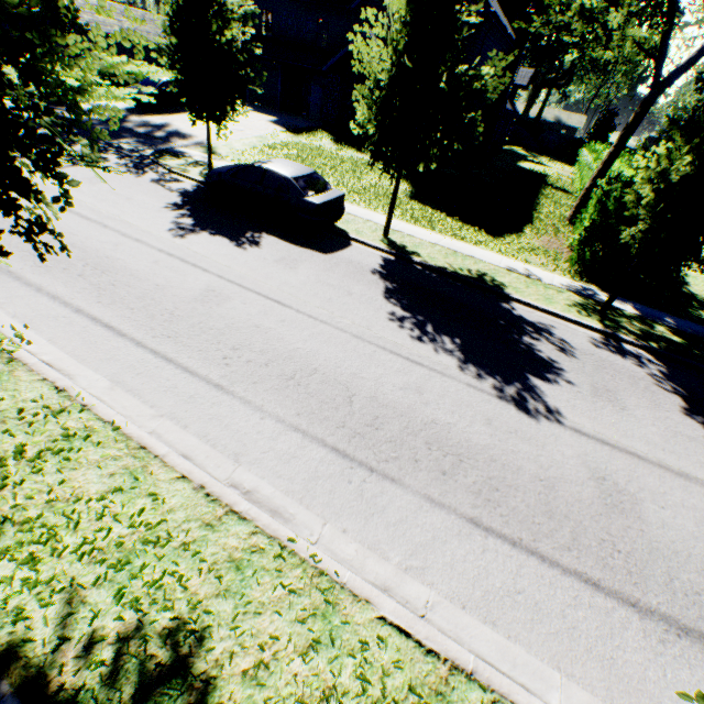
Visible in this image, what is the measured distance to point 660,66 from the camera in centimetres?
1266

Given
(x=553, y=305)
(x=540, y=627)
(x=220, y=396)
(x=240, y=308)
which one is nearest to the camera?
(x=540, y=627)

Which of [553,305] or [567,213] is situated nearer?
[553,305]

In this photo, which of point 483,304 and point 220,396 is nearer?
point 220,396

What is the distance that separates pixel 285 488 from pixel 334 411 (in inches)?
58.9

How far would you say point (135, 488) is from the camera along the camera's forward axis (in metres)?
3.99

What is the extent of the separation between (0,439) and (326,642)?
4.32 meters

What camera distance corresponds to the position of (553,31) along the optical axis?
1238 centimetres

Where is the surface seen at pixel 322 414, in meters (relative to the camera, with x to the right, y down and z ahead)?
(-0.46, 0.97, 5.50)

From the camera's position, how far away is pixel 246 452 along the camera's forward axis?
474 centimetres

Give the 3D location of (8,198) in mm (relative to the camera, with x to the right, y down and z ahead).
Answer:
(-2523, -1126, 2584)

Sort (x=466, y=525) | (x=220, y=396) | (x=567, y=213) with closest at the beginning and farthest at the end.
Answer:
(x=466, y=525) → (x=220, y=396) → (x=567, y=213)

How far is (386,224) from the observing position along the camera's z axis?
39.1ft

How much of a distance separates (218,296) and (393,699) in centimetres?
697

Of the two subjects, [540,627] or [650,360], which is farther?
[650,360]

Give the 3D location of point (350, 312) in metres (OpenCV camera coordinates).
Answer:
(-0.04, -0.89, 8.01)

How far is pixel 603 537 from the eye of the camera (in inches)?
184

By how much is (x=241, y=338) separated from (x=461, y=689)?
565 centimetres

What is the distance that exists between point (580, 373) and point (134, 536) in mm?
8456

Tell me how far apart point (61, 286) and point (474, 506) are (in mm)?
8341

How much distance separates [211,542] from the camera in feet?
12.1

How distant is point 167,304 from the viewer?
7.04m

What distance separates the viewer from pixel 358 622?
11.1 feet
